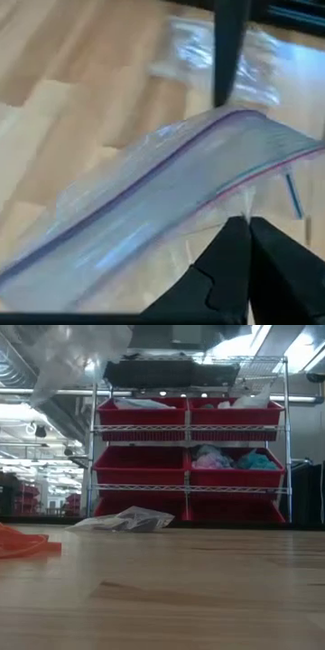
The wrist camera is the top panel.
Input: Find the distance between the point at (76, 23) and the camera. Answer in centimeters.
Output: 55.6 centimeters
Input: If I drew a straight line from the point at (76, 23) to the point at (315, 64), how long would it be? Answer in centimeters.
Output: 33.3 centimeters
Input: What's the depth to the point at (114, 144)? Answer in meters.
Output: 0.425 meters
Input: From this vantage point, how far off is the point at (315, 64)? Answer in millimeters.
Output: 555 millimeters
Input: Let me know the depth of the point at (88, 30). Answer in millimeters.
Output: 548 millimeters
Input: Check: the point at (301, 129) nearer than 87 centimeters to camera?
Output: Yes
